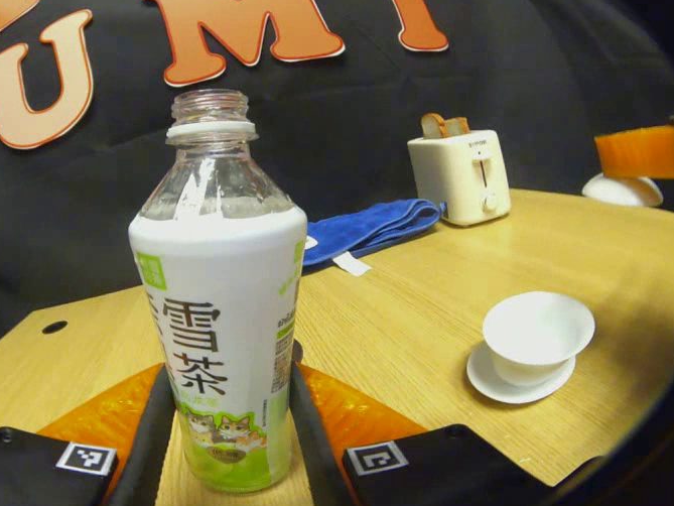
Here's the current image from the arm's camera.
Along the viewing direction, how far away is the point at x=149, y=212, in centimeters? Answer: About 7.6 cm
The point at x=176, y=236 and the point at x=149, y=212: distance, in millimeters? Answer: About 15 mm
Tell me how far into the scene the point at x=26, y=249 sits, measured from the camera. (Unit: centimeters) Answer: About 40.3 cm
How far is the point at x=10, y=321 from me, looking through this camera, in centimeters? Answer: About 41.4 cm
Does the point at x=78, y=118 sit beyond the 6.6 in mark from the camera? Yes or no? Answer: Yes
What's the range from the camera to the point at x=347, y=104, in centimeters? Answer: About 54.7 cm
